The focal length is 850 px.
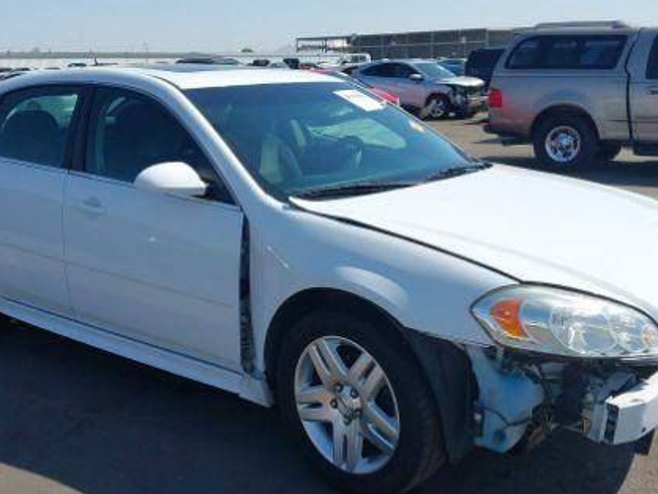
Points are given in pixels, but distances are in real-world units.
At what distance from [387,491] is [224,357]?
0.91 meters

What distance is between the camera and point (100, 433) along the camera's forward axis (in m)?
3.87

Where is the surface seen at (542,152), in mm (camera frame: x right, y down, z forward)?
(3029, -1349, 11993)

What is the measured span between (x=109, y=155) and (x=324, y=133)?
105 cm

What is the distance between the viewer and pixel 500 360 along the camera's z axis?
2873 mm

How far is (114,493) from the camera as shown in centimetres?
337

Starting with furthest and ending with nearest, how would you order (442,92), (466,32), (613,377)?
1. (466,32)
2. (442,92)
3. (613,377)

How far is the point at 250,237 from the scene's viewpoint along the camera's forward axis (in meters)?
3.41

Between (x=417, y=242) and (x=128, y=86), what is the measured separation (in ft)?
6.03

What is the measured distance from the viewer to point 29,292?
4498mm

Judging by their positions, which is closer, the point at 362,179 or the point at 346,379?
the point at 346,379

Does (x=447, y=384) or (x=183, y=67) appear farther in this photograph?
(x=183, y=67)

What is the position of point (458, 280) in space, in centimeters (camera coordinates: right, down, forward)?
(44, 11, 288)

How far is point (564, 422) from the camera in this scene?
2.86 m

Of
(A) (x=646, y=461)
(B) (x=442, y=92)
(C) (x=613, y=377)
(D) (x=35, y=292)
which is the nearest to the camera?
(C) (x=613, y=377)

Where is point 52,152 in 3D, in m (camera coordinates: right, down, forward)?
(-1.43, -0.49, 4.35)

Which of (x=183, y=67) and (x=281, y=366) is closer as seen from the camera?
(x=281, y=366)

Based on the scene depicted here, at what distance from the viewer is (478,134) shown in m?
18.3

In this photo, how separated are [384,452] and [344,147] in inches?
60.0

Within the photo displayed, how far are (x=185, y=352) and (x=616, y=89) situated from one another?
9.01m

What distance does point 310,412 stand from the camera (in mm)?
3303

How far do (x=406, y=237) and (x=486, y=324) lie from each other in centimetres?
46

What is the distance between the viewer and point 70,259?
4.15m
